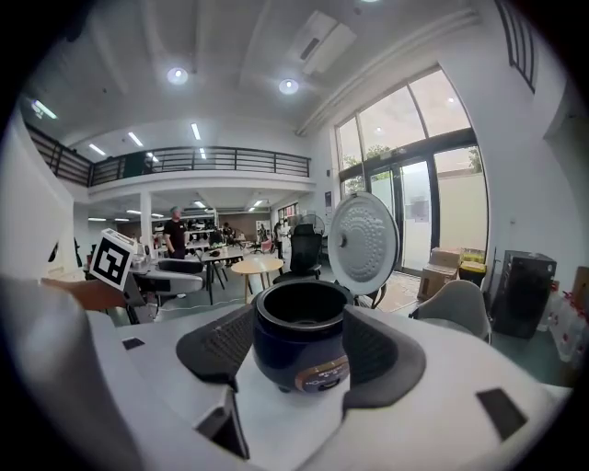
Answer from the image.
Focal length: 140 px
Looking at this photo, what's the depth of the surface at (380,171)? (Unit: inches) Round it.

Depth: 130 in.

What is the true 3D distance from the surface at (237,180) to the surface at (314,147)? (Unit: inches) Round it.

Around 139 in, point to point.

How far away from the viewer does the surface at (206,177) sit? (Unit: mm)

The surface at (206,177) sits about 4128 mm away.

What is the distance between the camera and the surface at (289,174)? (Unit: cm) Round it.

528 cm or so.

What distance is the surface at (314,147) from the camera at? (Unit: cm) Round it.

Close to 542 cm.

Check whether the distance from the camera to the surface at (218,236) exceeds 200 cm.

yes

